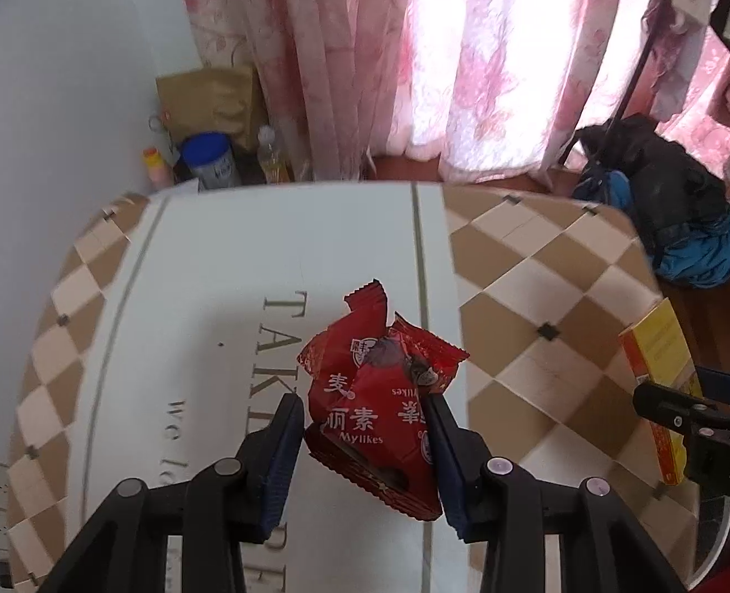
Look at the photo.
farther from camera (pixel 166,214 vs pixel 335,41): pixel 335,41
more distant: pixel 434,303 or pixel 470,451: pixel 434,303
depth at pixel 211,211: 301mm
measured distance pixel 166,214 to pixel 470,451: 349mm
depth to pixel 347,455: 93mm
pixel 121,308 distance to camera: 248mm
